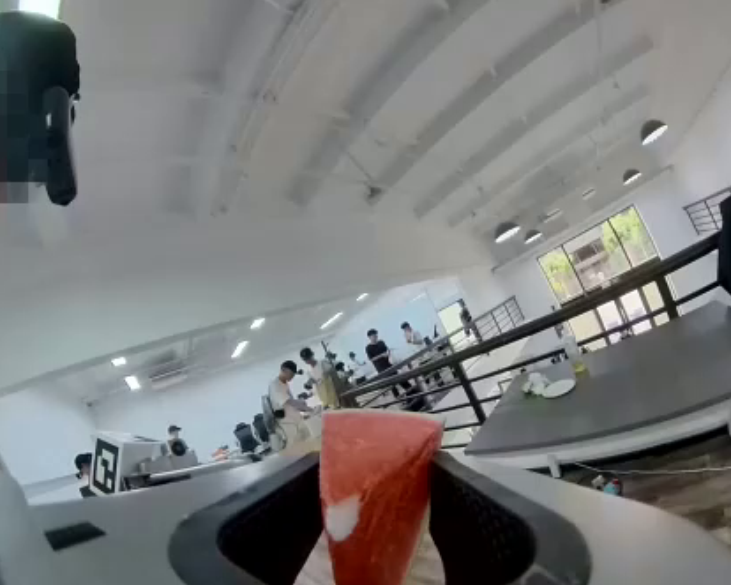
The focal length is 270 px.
Query: Please report the distance between the lens and pixel (x=198, y=112). Answer in meters.
Result: It's about 1.81 metres away.
Query: Compute the depth of pixel (x=219, y=191) in camera coordinates. Answer in meters.
Result: About 2.57 metres.
Query: which is nearer, pixel (x=255, y=243) or pixel (x=189, y=326)
Result: Pixel (x=189, y=326) sits closer.
Query: Which sits further from the lens, pixel (x=320, y=234) or pixel (x=175, y=317)?
Result: That's pixel (x=320, y=234).
Query: Range to pixel (x=569, y=165), in meters?
Result: About 5.24 metres.
Query: Estimate the distance that separates pixel (x=255, y=243) and pixel (x=198, y=112). Answer in meters.
Result: That's roughly 1.52 metres.
